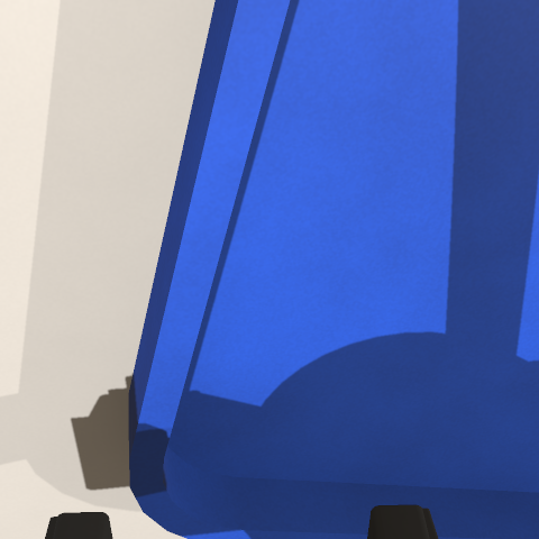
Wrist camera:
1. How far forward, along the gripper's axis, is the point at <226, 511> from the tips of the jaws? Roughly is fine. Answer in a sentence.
Counting only the direction the gripper points, the point at <226, 511> is ahead of the jaw tips by 3 cm.
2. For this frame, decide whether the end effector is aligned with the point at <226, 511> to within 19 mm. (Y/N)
N
